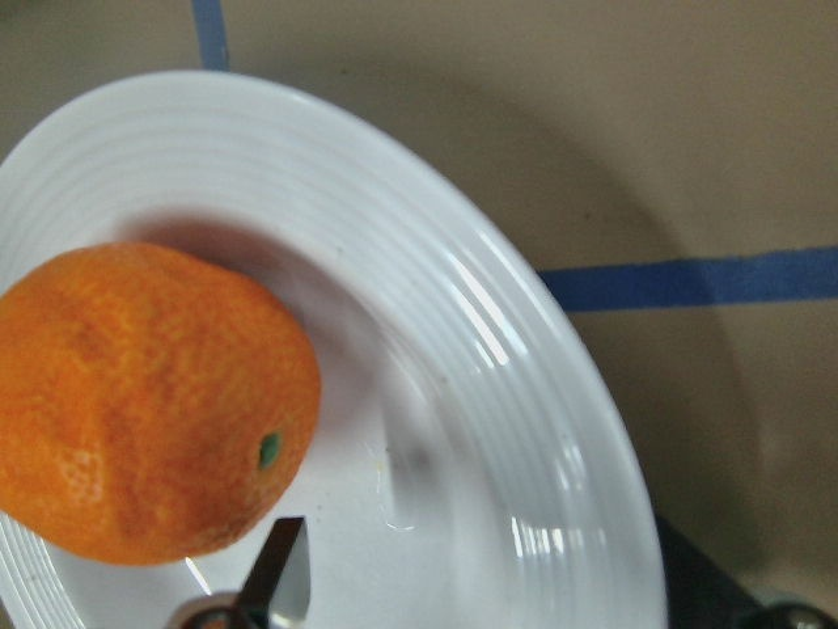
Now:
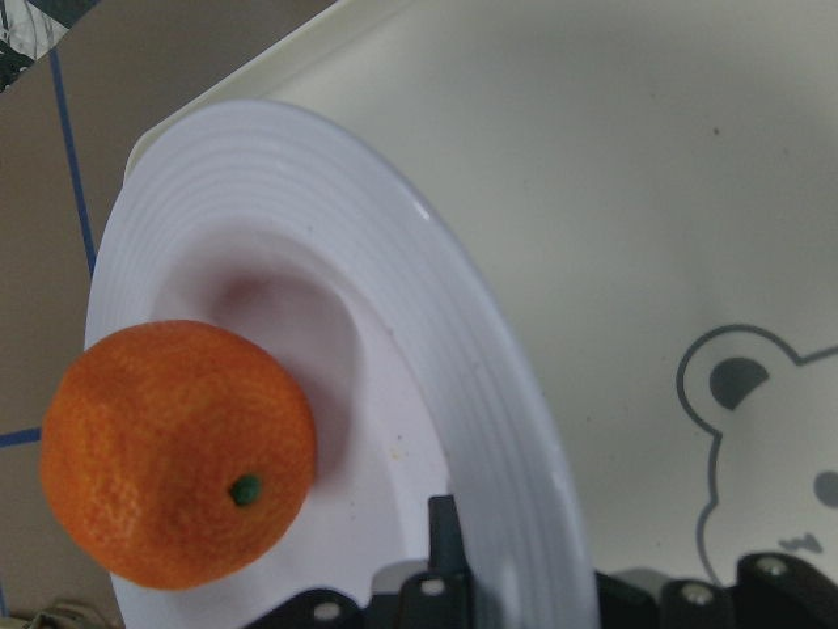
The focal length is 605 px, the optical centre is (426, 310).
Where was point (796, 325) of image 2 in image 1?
out of view
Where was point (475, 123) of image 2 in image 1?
out of view
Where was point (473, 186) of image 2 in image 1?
out of view
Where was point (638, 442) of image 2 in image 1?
out of view
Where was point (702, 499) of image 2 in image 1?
out of view
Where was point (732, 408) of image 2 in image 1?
out of view
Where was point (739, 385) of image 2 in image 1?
out of view
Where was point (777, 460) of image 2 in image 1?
out of view
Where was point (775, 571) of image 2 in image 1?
on the gripper
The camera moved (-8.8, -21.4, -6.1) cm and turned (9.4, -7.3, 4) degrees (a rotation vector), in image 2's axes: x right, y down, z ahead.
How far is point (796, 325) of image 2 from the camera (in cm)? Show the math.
Same point in image 1: out of view, so can't triangulate
Depth ~ 17.9 cm
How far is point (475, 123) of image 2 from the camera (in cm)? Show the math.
Same point in image 1: out of view, so can't triangulate
Depth ~ 23.3 cm
